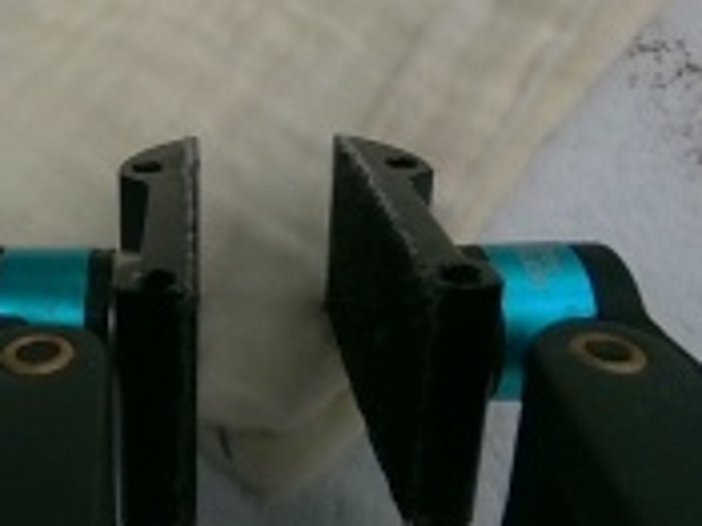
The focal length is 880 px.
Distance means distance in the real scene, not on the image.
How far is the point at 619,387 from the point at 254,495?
0.048 m

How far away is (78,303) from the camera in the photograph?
0.238 feet

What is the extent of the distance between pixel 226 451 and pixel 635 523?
55mm

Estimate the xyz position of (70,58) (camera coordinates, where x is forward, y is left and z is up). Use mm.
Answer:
(124, 42, 31)

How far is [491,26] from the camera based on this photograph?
0.433ft

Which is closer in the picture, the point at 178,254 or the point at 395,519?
the point at 178,254

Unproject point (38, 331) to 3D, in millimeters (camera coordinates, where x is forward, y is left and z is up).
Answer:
(65, 24, -5)

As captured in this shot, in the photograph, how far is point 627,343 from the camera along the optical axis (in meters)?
0.077

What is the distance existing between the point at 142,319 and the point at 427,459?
29mm

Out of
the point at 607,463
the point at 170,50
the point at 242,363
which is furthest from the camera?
the point at 170,50

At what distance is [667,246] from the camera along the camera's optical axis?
125mm

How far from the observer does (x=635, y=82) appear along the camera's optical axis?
0.136 metres

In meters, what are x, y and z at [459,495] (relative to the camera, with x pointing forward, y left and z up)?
(0.083, -0.009, -0.020)

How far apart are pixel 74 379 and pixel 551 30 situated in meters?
0.094

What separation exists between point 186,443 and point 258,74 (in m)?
0.069

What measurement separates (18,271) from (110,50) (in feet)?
0.204

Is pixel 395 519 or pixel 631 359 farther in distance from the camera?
pixel 395 519

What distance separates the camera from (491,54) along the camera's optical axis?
0.430 feet

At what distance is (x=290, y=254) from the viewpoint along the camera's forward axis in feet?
0.319

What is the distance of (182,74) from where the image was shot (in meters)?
0.126

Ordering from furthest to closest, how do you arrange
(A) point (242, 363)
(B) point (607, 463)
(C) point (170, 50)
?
(C) point (170, 50) > (A) point (242, 363) > (B) point (607, 463)

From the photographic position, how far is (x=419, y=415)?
0.079 metres

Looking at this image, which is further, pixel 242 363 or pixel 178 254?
pixel 242 363
